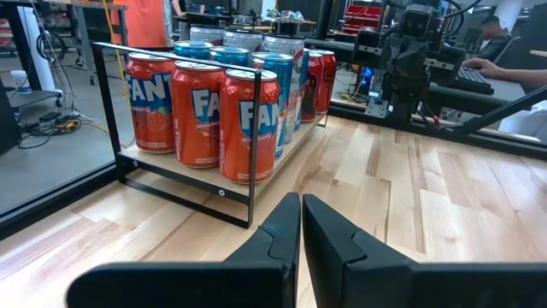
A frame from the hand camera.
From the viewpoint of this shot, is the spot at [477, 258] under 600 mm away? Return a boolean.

True

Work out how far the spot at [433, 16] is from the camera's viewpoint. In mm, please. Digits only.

496

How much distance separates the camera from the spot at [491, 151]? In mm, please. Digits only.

614

